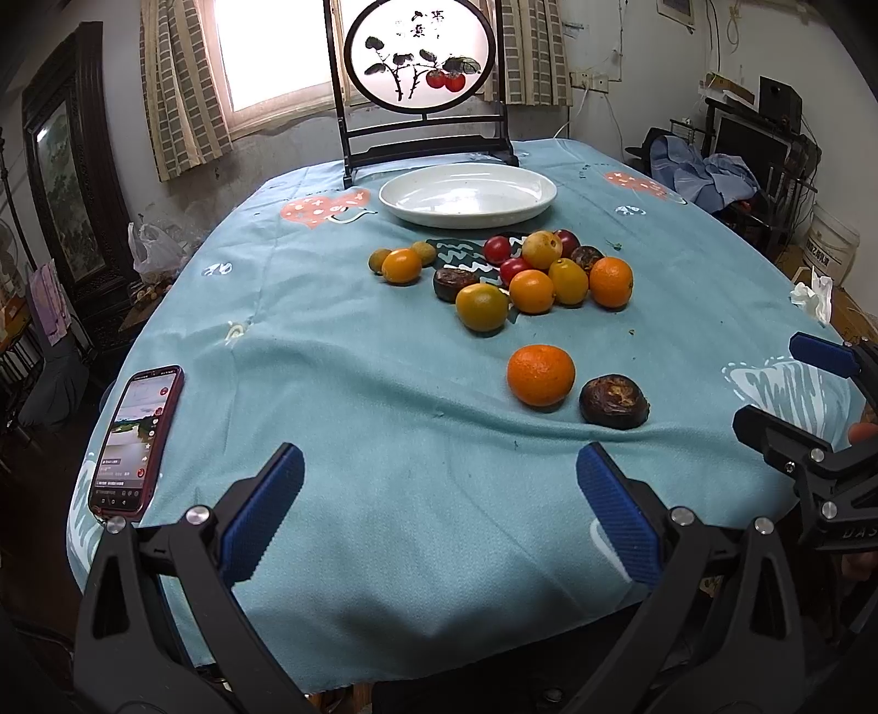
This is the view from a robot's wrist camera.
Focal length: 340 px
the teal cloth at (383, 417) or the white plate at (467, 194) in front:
the teal cloth
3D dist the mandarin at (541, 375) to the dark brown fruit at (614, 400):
49 millimeters
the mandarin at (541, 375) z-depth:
198 millimeters
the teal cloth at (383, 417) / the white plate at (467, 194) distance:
403 millimeters
